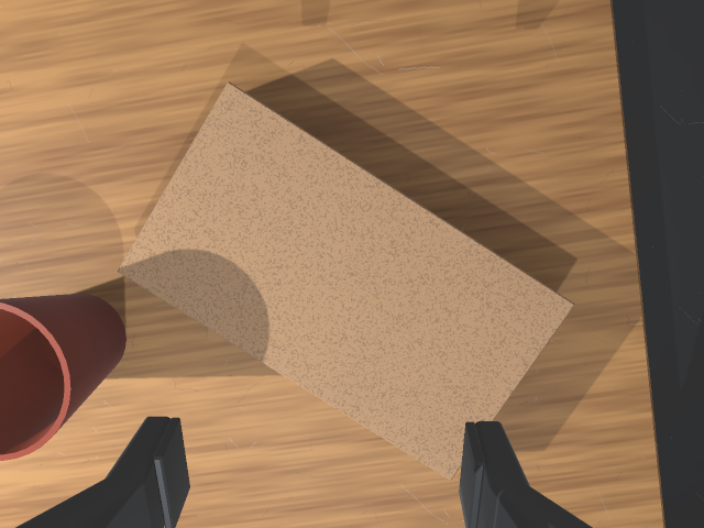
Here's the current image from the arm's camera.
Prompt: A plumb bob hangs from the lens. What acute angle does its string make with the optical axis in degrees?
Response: 7

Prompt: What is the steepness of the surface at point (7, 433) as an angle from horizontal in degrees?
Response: 82

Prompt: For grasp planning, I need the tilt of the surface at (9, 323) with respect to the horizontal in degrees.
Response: 82

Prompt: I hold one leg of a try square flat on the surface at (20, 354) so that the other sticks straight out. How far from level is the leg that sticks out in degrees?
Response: 8

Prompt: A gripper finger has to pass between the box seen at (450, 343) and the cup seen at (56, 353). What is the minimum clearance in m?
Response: 0.028

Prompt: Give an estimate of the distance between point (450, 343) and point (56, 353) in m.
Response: 0.197

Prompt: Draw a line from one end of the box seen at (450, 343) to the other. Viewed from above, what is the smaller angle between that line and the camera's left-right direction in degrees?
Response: 32

